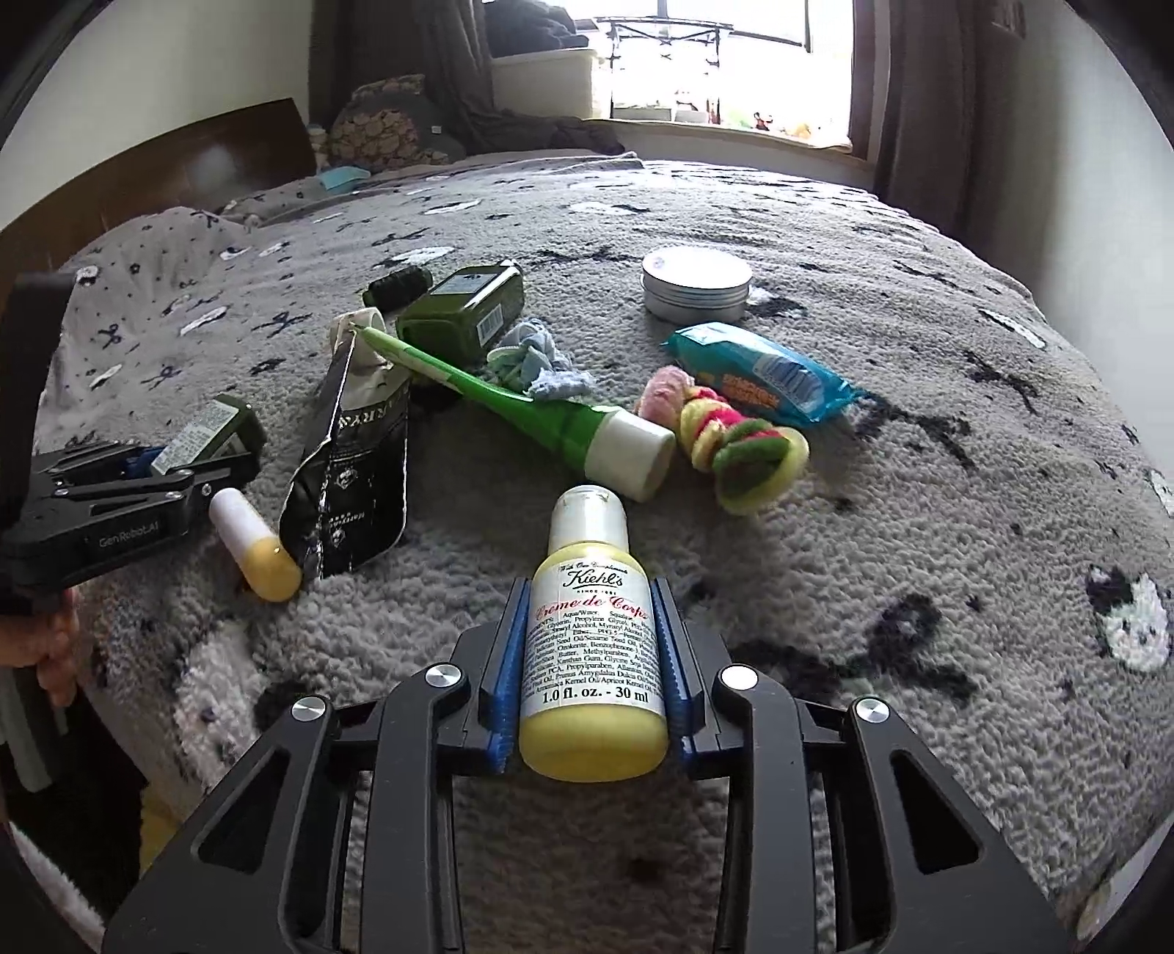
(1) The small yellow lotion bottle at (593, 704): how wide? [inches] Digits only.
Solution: 1.1
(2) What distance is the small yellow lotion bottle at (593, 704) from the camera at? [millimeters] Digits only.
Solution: 74
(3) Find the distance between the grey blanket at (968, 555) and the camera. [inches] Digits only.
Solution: 4.8
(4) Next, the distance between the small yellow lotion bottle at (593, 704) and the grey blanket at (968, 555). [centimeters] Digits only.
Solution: 15.1
